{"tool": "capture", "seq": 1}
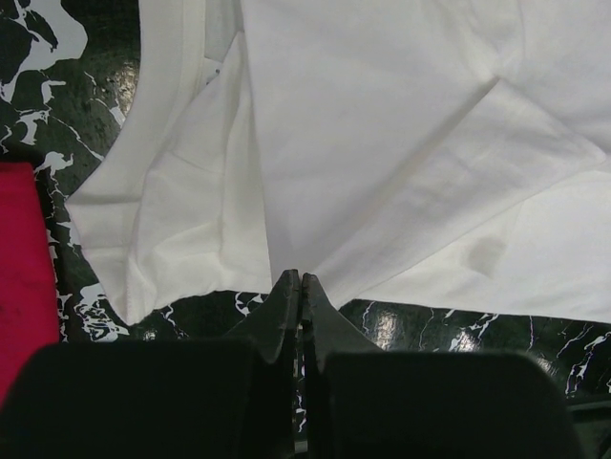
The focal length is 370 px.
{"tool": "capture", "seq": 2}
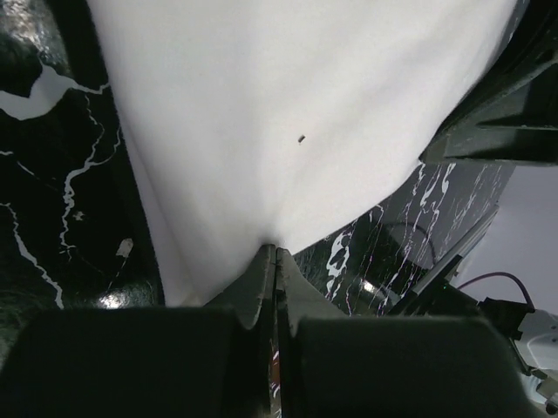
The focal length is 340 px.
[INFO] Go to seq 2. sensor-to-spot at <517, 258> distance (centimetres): 73.8
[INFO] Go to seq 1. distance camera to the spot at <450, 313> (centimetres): 29.0
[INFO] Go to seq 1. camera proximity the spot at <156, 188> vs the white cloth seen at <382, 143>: spot at <156, 188>
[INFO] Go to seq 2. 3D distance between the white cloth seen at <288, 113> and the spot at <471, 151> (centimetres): 15.4
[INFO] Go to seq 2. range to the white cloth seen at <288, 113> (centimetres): 11.9
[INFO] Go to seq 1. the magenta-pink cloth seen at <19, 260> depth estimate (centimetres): 18.3
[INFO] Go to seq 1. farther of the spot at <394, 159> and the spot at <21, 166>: spot at <394, 159>
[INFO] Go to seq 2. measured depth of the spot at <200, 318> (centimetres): 3.3
